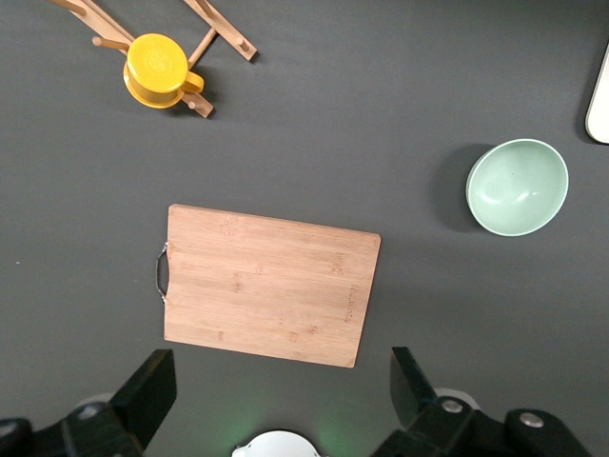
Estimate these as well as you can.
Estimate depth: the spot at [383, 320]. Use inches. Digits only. 24.4
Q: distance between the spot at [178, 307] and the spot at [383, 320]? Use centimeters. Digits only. 34.4
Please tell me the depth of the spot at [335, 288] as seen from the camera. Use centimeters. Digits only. 59.1
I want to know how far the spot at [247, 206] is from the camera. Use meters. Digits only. 0.575
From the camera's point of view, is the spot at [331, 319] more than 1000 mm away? No
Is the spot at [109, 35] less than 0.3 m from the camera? No
